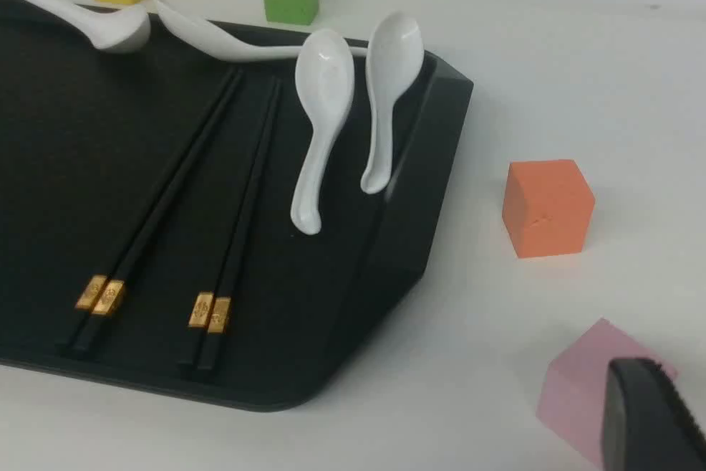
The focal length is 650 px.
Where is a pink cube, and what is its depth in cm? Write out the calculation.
Pixel: (578, 389)
Edges: (563, 438), (621, 330)
Span in the image = √((621 - 563)² + (438 - 330)²) = 123 px
Real span ≈ 4.9 cm
Distance = focal length × real span / span in the image = 650 × 4.9 / 123 = 25.9 cm
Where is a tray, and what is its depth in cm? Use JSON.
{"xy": [34, 160], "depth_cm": 36.0}
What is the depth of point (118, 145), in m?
0.37
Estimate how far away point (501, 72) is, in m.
0.47
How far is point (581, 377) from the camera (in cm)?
24.5
